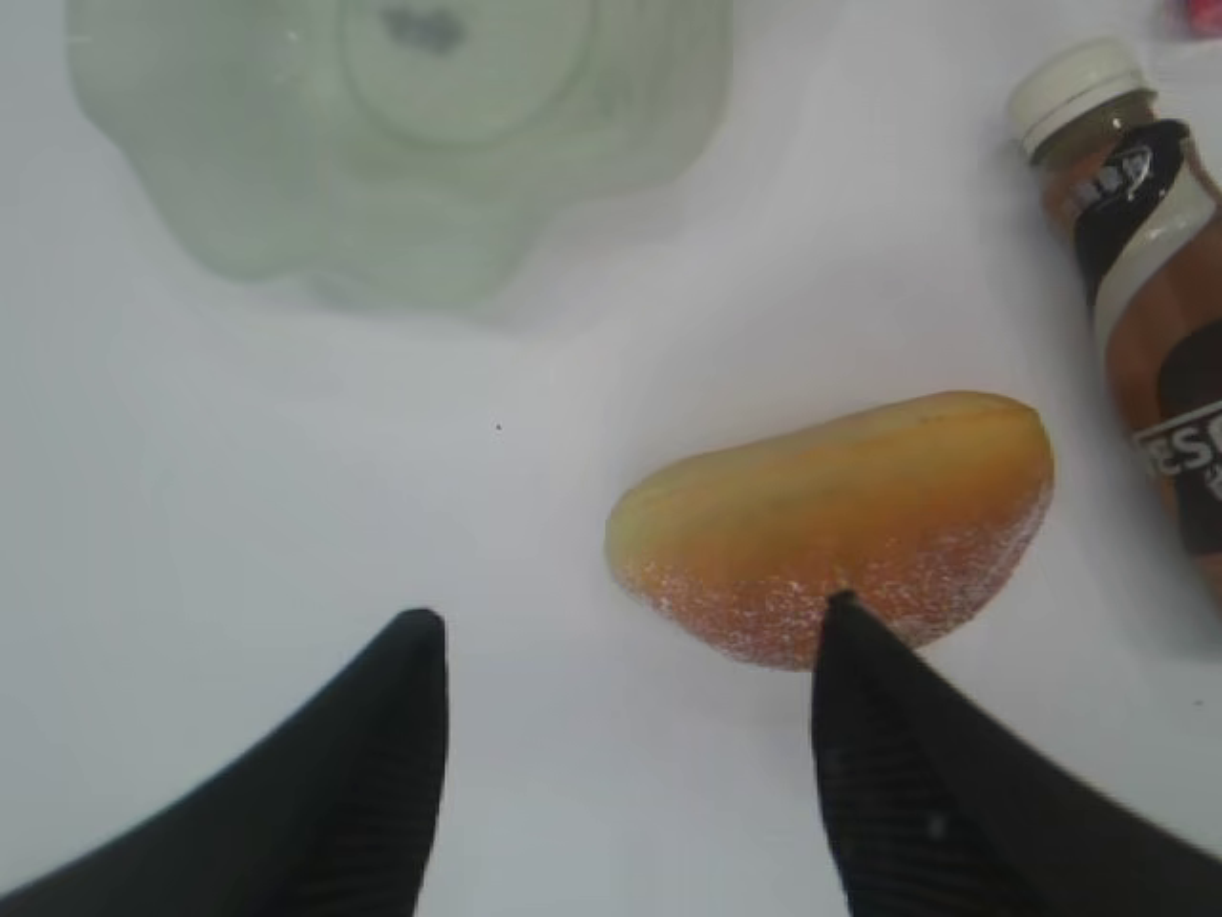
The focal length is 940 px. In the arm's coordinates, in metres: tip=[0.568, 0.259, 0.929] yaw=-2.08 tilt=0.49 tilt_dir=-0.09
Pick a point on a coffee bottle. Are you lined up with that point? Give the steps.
Coffee bottle: pixel (1131, 195)
Going straight down, the gripper lands at: (720, 593)
Gap right in the picture ~ 0.098 m
Gap up in the picture ~ 0.098 m
Picture right, in the arm's axes = (cos(yaw), sin(yaw)) = (cos(-2.08), sin(-2.08)) = (-0.487, -0.873)
Picture up, in the arm's axes = (-sin(yaw), cos(yaw)) = (0.873, -0.487)
Move = gap right * picture right + gap up * picture up = 0.098 * (-0.487, -0.873) + 0.098 * (0.873, -0.487) = (0.038, -0.133) m
New position = tip + move = (0.568, 0.259) + (0.038, -0.133) = (0.606, 0.126) m
Distance to move = sqrt(0.038**2 + (-0.133)**2) = 0.138 m
Lined up (within 0.02 m)? 0.138 >= 0.02, so no
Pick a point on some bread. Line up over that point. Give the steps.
Bread: pixel (909, 505)
Going straight down, the gripper lands at: (720, 593)
Gap right in the picture ~ 0.045 m
Gap up in the picture ~ 0.023 m
Picture right, in the arm's axes = (cos(yaw), sin(yaw)) = (cos(-2.08), sin(-2.08)) = (-0.487, -0.873)
Picture up, in the arm's axes = (-sin(yaw), cos(yaw)) = (0.873, -0.487)
Move = gap right * picture right + gap up * picture up = 0.045 * (-0.487, -0.873) + 0.023 * (0.873, -0.487) = (-0.002, -0.050) m
New position = tip + move = (0.568, 0.259) + (-0.002, -0.050) = (0.566, 0.209) m
Distance to move = sqrt((-0.002)**2 + (-0.050)**2) = 0.050 m
Lined up before moving (within 0.02 m)? 0.050 >= 0.02, so no
